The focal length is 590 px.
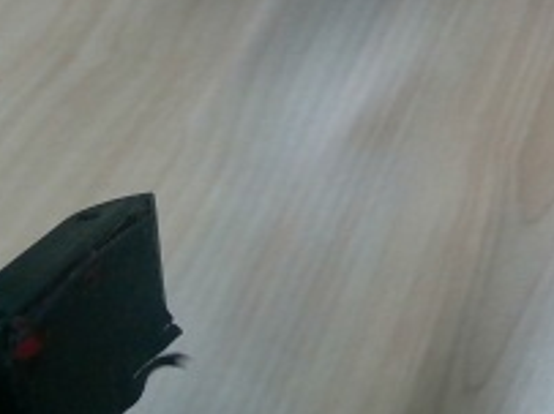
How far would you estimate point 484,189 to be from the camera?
19.5cm

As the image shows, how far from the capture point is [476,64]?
21.5 centimetres

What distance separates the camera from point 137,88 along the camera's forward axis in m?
0.243

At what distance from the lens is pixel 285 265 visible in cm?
20.1

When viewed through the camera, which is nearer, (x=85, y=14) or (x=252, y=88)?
(x=252, y=88)

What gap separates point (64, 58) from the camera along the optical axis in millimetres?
258

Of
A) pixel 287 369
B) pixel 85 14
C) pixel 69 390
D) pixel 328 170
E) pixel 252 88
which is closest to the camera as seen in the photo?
pixel 69 390

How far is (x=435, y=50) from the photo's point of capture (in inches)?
8.69

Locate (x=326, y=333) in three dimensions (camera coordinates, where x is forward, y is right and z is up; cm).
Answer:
(18.8, 1.6, -4.0)

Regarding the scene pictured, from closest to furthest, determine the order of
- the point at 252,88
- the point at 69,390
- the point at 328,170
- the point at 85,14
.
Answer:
the point at 69,390 < the point at 328,170 < the point at 252,88 < the point at 85,14

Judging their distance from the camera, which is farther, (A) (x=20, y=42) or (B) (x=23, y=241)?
(A) (x=20, y=42)

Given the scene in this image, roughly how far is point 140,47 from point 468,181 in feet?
0.472

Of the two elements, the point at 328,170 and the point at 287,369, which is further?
the point at 328,170

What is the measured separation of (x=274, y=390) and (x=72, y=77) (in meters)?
0.153

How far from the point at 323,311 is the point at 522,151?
0.089 meters

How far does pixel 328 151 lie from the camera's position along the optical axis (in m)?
0.214

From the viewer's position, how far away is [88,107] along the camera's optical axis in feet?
0.804

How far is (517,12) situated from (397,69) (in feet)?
0.175

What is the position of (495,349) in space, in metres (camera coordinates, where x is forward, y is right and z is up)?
(0.174, 0.067, -0.044)

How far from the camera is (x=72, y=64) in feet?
0.839

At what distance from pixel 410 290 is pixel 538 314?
0.041 m

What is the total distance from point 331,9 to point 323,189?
0.264ft

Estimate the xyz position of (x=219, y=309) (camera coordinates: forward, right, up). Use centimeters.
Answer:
(20.0, -1.8, -3.4)
